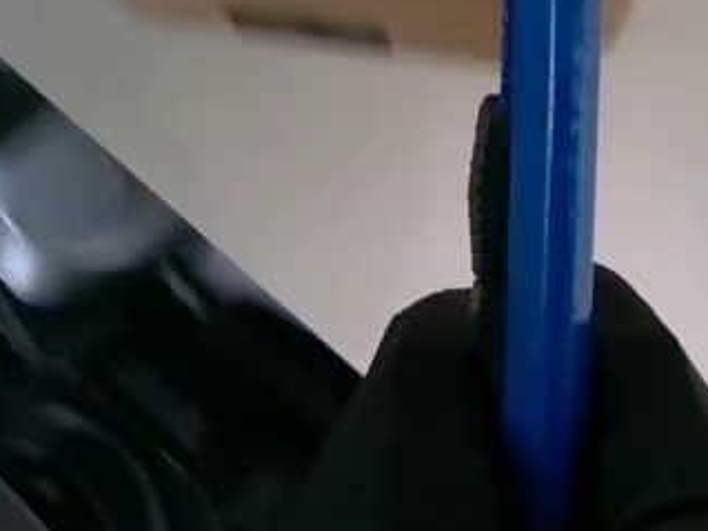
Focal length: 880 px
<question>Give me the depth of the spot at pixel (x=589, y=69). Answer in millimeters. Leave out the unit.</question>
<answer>63</answer>
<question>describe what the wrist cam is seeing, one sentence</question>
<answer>A close-up of a long, glossy object held upright by dark gripper fingers, with a shiny black surface at lower left, a pale surface behind and a blurry tan object at the top.</answer>
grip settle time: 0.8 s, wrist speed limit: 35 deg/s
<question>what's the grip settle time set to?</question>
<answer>0.8 s</answer>
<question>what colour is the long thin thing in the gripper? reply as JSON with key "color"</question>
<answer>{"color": "blue"}</answer>
